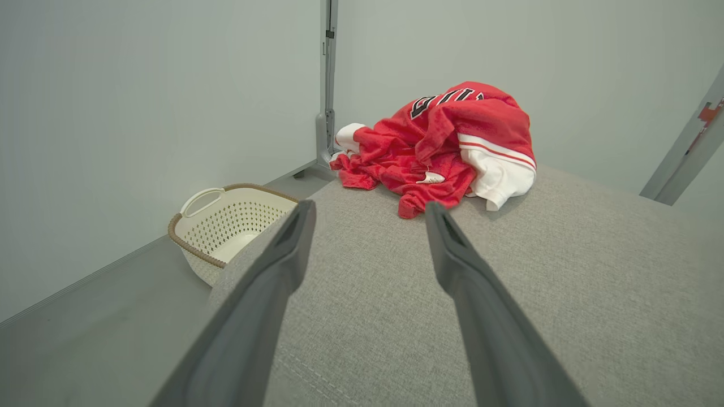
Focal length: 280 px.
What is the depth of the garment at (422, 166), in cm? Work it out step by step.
Physical span: about 23.3 cm
Edges: (362, 188), (528, 129)
Apparent span = sqrt((528 - 362)^2 + (188 - 129)^2) = 176 px
Depth = focal length * physical span / apparent span = 280 * 23.3 / 176 = 37.1 cm
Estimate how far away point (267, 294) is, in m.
0.068
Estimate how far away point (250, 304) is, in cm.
6.4
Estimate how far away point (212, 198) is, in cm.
69.0
